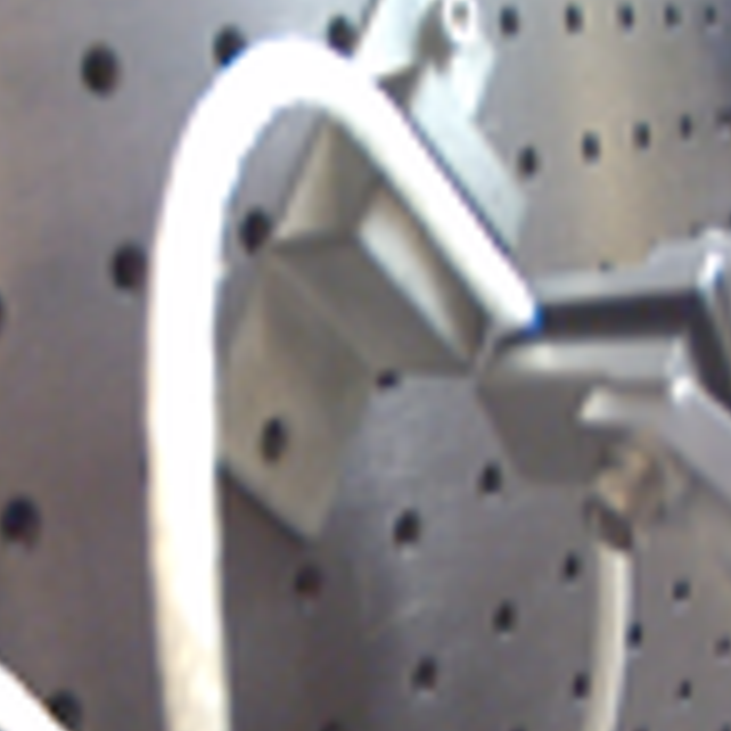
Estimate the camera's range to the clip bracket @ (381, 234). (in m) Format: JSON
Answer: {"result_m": 0.132}
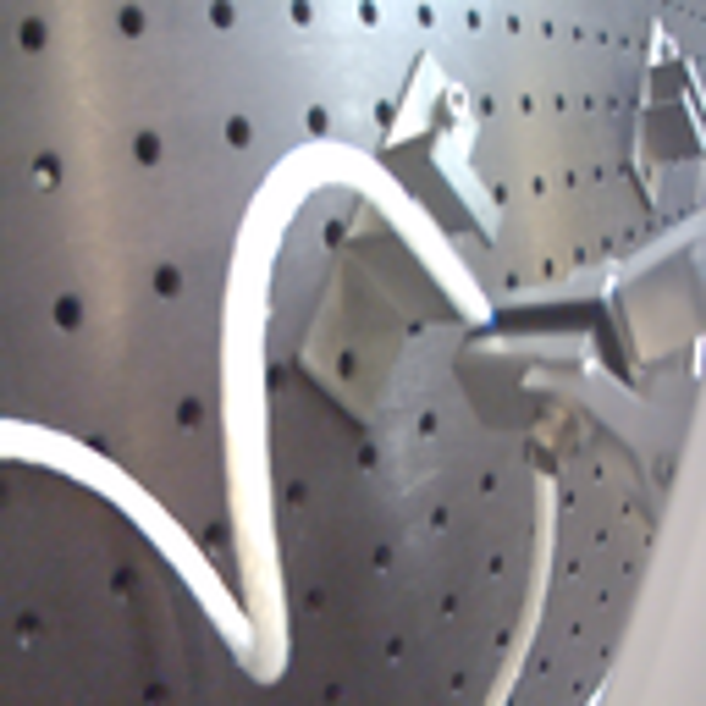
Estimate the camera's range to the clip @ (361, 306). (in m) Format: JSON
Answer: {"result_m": 0.163}
